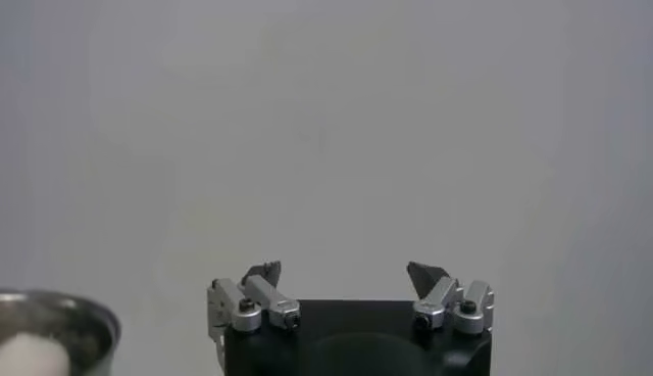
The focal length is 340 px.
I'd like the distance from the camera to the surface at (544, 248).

approx. 43.9 centimeters

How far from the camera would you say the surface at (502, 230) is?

approx. 44.0 centimeters

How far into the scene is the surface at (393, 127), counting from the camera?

approx. 44.3 centimeters

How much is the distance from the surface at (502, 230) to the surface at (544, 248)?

approx. 6.1 centimeters

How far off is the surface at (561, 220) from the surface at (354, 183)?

approx. 27.9 centimeters

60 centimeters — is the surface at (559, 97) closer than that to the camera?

yes

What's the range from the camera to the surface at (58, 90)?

approx. 41.5 centimeters

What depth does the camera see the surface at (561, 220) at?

approx. 43.9 centimeters

